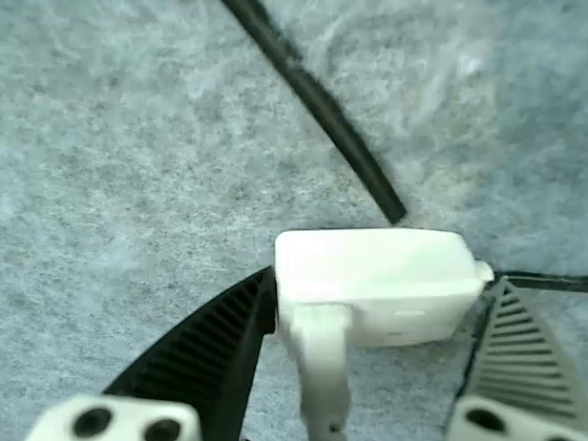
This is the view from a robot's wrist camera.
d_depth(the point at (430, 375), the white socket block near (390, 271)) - 2.1 inches.
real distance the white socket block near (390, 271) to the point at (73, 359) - 6.3 inches.
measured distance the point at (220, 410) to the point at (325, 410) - 0.9 inches.
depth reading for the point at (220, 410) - 3.2 inches.
